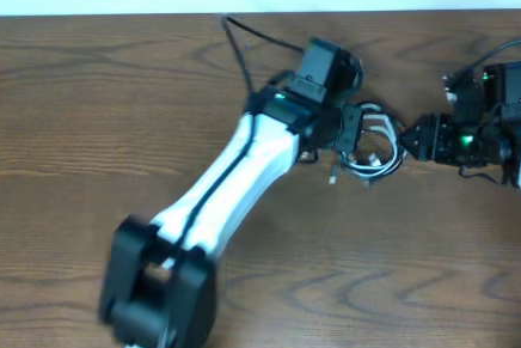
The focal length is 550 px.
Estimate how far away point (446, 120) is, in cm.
75.0
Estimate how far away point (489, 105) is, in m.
0.684
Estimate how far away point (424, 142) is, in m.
0.763
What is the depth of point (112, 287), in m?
0.490
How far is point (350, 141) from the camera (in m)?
0.755
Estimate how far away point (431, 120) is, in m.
0.763
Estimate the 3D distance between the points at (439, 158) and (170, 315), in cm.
43.9
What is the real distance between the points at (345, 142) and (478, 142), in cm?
17.6
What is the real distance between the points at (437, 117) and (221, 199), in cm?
37.3
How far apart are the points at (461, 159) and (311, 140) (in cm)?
25.8
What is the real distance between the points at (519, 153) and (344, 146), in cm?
24.4
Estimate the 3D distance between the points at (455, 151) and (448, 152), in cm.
1.2
